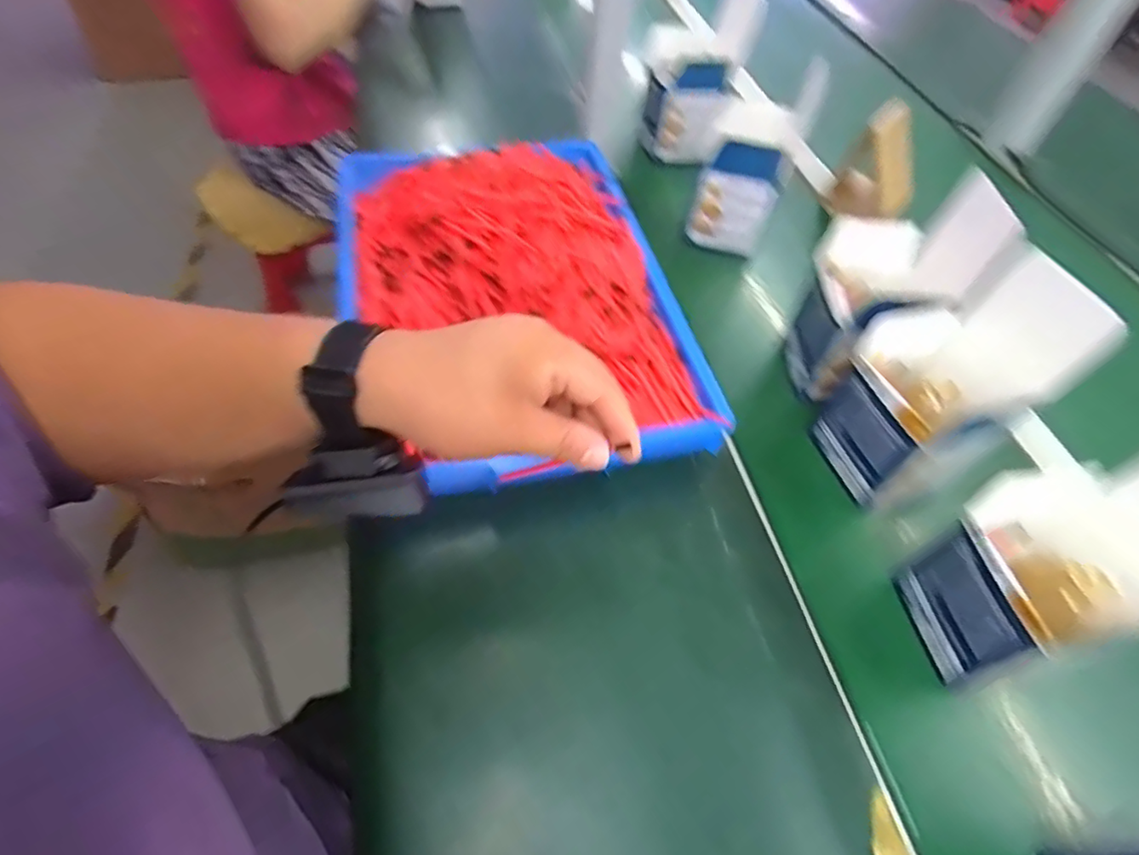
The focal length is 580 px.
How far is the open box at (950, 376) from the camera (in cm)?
42.3
